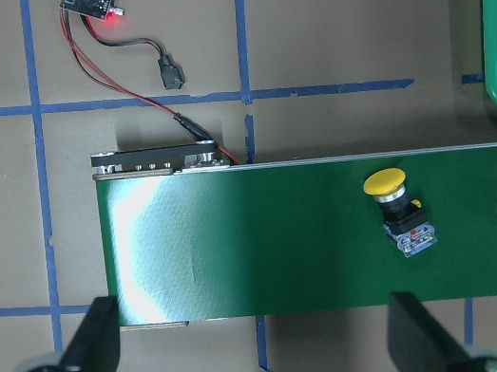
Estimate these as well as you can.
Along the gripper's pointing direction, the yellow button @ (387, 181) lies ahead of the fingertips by 10.1 inches.
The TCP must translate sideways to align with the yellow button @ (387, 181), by 5.8 inches to the right.
